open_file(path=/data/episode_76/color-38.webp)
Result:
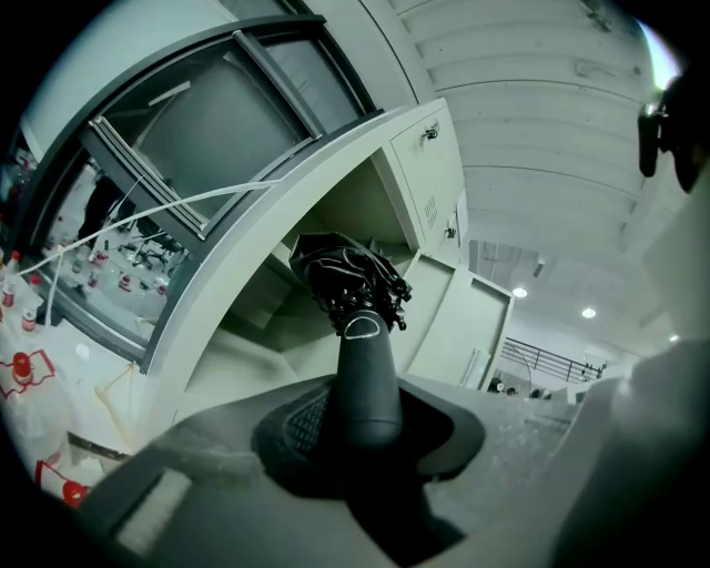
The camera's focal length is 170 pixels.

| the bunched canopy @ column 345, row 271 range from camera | 0.127 m |
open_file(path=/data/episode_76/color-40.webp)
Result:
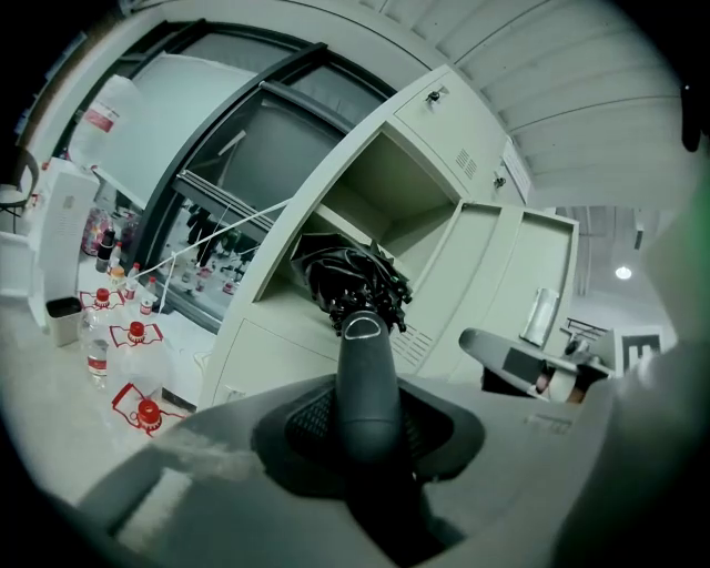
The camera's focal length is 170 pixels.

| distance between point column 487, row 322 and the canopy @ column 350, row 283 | 0.235 m |
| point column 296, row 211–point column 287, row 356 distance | 0.227 m |
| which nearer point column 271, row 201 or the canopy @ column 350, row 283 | the canopy @ column 350, row 283 |
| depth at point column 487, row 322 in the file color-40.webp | 0.218 m |
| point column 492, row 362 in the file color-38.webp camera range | 0.255 m |
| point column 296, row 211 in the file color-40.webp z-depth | 0.227 m |
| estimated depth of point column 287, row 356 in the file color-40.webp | 0.248 m |
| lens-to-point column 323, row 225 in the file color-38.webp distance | 0.595 m |
